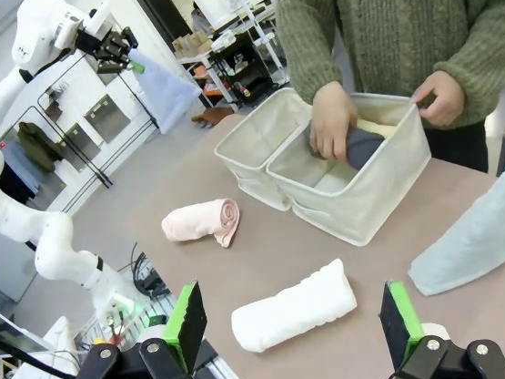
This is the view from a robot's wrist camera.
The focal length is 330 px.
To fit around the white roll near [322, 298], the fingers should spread 8.0 cm.
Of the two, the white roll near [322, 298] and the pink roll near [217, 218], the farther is the pink roll.
